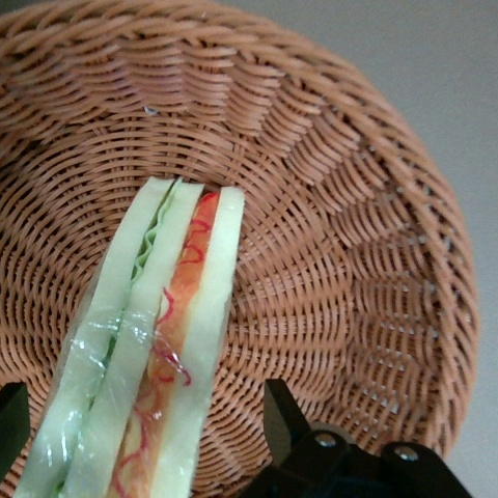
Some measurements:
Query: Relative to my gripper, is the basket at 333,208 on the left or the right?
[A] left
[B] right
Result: [B]
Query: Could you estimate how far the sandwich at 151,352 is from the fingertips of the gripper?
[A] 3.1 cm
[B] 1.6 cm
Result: [A]
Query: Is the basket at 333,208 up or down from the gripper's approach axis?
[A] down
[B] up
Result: [B]
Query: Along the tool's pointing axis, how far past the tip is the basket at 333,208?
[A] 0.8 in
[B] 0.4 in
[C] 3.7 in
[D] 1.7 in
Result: [D]
